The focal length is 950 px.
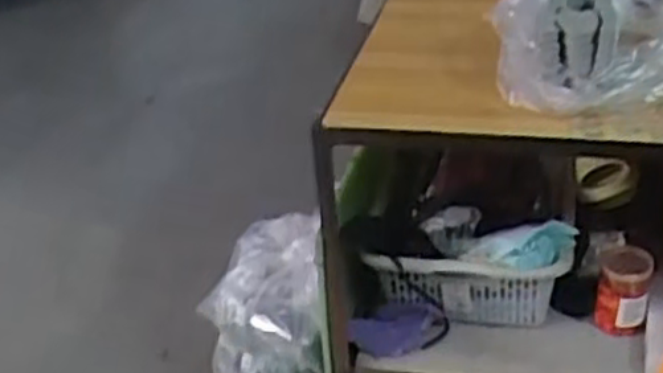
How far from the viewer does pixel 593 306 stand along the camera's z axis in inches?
66.15

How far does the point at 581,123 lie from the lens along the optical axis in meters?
1.365

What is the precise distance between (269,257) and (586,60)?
733mm

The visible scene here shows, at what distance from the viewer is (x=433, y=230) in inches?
65.41

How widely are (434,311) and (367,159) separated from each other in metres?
0.304

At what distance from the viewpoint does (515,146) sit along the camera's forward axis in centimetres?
143.3

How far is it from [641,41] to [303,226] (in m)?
0.797

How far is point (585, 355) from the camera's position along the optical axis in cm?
162.3

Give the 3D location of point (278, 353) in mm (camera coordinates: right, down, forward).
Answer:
(-94, 298, 1694)

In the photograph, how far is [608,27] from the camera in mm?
1365

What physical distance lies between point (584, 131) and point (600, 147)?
0.111ft

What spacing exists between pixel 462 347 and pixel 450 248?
0.585ft

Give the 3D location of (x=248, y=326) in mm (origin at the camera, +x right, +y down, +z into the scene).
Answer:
(-150, 252, 1725)

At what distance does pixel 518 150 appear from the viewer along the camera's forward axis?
144.5 cm

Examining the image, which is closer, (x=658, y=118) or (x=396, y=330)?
(x=658, y=118)

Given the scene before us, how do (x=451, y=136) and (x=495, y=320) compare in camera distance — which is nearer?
(x=451, y=136)

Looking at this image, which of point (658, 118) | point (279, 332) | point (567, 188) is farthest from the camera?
point (279, 332)

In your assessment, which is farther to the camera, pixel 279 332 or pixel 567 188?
pixel 279 332

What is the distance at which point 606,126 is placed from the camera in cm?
135.0

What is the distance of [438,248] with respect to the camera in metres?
1.663

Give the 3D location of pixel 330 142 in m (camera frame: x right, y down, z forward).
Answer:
(-0.001, -0.068, 1.477)

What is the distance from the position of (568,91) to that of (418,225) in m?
0.402

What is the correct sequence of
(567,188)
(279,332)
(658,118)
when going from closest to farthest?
(658,118) < (567,188) < (279,332)
